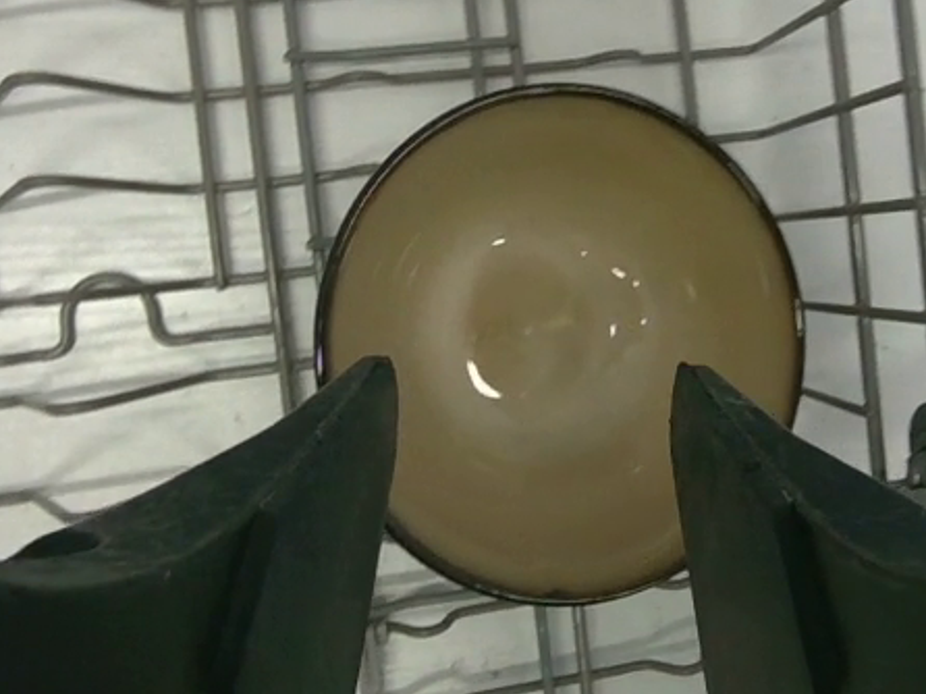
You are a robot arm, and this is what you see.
Q: If air were blown at the dish rack seen at 28,171 from the outside inward toward the photo's middle, which way would the dish rack seen at 28,171 be pushed, right or left?
A: Right
Q: If I poke the dish rack seen at 28,171 on its right side, will it slide toward the centre of the photo?
A: No
